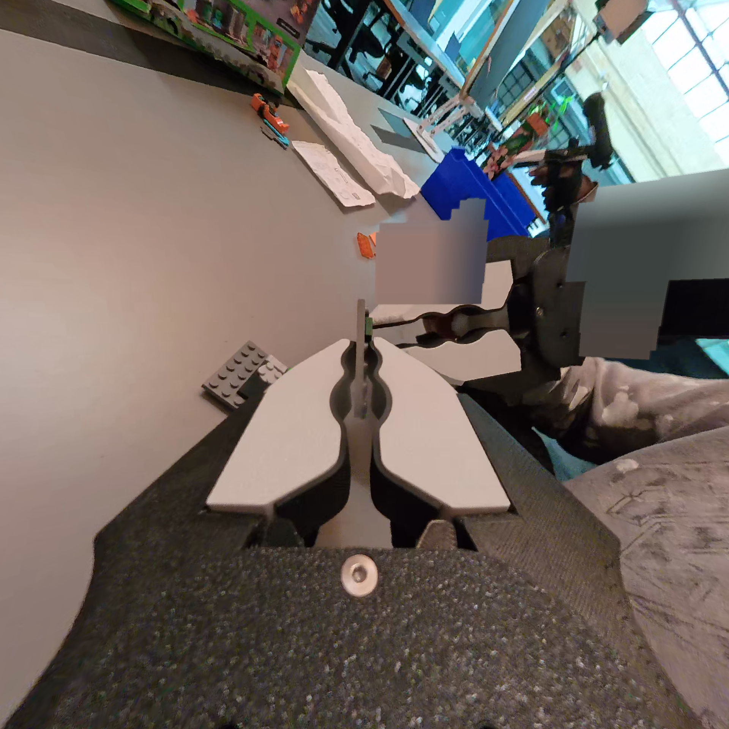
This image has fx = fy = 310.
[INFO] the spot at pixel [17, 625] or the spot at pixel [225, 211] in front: the spot at pixel [17, 625]
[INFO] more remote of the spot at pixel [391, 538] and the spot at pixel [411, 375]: the spot at pixel [391, 538]
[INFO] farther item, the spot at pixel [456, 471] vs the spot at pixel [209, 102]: the spot at pixel [209, 102]
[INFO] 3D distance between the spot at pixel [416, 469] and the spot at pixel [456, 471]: 0.9 cm
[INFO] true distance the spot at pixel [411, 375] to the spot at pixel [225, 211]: 23.3 cm
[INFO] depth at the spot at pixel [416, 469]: 7.1 cm
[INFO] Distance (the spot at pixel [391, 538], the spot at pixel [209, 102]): 42.6 cm
